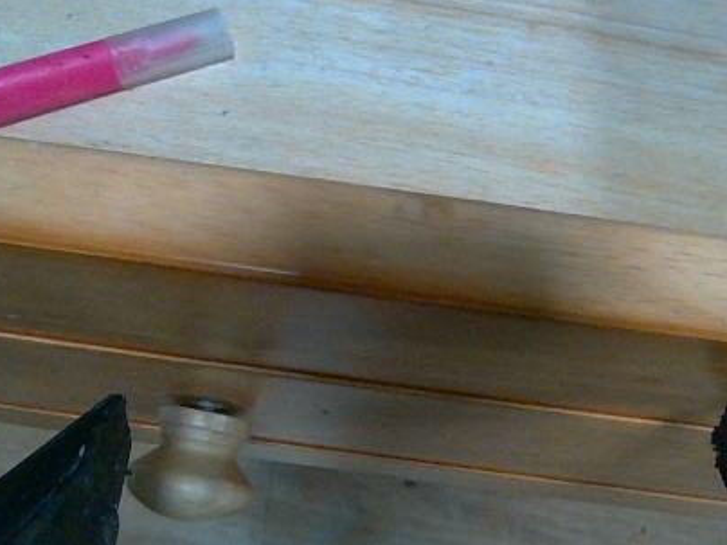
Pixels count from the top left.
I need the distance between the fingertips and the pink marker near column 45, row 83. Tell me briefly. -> Estimated at 0.144 m.
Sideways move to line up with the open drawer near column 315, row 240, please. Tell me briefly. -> That's 0.012 m left.
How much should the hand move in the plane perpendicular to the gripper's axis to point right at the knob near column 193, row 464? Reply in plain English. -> Needs 0.034 m left and 0.017 m down to point at the knob near column 193, row 464.
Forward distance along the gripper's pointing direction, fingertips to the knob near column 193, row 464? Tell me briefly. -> About 0.006 m along the axis.
